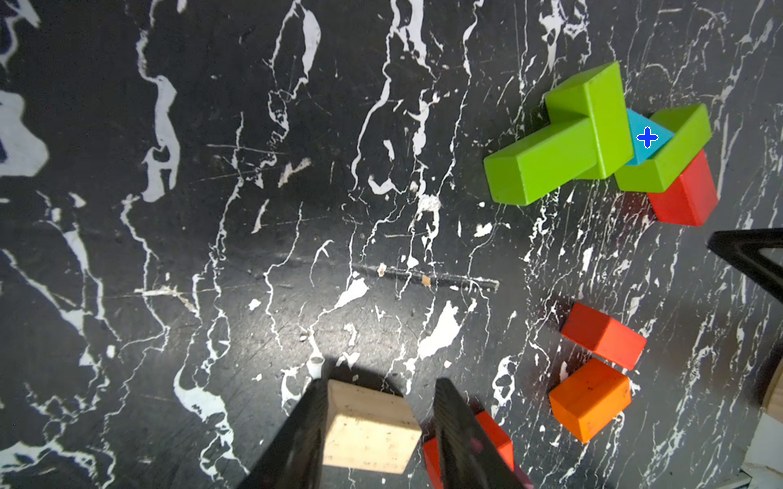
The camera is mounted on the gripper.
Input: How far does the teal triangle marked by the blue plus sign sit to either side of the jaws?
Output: 7.0 in right
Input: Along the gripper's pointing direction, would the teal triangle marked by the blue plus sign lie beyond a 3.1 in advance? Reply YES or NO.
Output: YES
